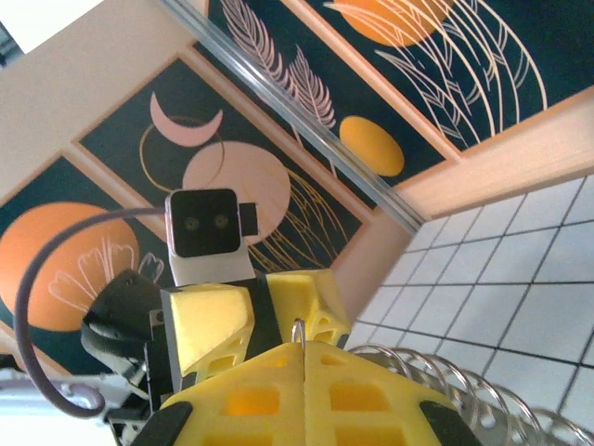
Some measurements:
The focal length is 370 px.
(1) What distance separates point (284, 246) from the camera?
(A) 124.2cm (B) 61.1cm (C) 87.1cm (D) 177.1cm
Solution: (C) 87.1cm
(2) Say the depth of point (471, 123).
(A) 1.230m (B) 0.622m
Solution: (B) 0.622m
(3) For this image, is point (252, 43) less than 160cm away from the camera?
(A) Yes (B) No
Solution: (A) Yes
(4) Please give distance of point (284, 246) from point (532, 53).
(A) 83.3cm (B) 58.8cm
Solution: (B) 58.8cm
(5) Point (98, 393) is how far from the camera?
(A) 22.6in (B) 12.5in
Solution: (B) 12.5in
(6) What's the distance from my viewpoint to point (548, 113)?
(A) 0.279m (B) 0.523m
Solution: (B) 0.523m
